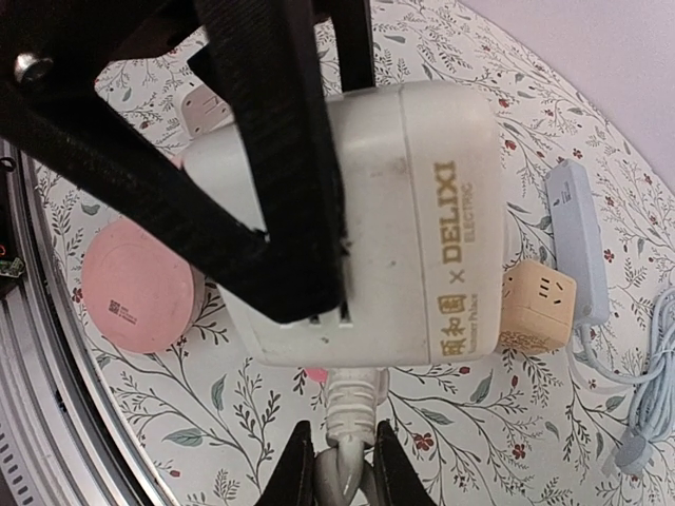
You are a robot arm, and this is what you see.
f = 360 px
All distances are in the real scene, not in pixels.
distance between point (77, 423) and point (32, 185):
0.28 m
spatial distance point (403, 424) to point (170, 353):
0.19 m
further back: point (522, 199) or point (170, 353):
point (522, 199)
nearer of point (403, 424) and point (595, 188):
point (403, 424)
